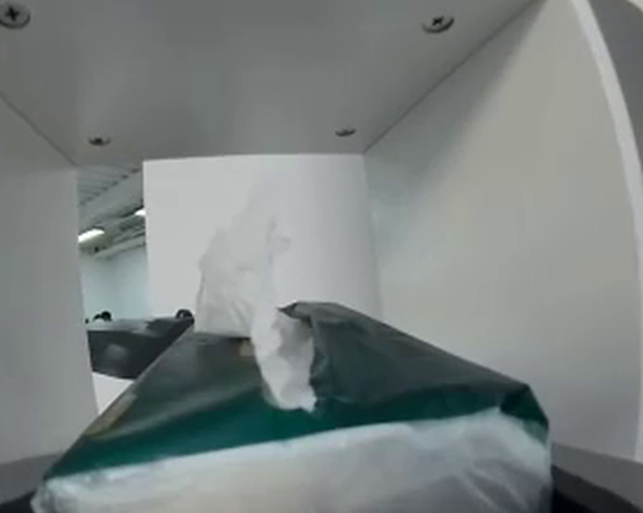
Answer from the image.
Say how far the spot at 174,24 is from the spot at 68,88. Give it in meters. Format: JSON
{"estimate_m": 0.075}
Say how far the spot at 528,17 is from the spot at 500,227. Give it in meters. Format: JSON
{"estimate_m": 0.105}
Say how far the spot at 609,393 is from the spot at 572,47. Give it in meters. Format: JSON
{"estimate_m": 0.145}
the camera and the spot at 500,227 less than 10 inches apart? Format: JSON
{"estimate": true}
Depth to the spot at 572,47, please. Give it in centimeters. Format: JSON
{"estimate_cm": 11.9}
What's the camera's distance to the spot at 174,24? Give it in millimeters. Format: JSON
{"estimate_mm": 128}
